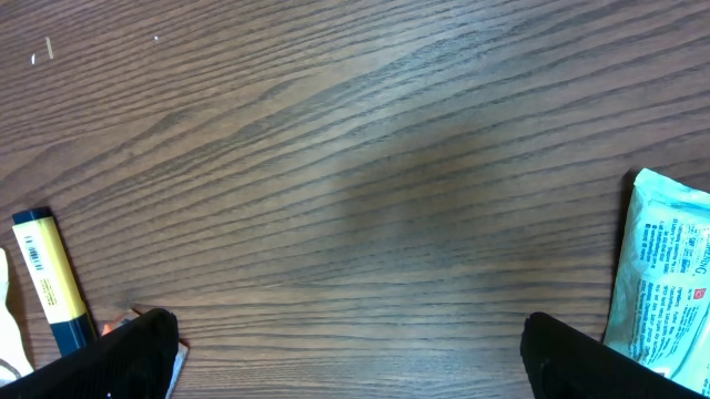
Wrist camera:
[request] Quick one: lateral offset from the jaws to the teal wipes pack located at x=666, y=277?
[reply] 13.9 cm to the right
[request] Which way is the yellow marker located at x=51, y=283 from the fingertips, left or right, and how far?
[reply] 21.2 cm to the left
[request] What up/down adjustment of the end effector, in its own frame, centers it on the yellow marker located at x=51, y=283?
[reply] 8.7 cm down
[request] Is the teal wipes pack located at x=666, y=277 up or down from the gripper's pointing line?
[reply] down
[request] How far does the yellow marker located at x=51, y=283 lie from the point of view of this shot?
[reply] 25.0 cm
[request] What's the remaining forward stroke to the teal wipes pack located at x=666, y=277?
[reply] 5.8 cm
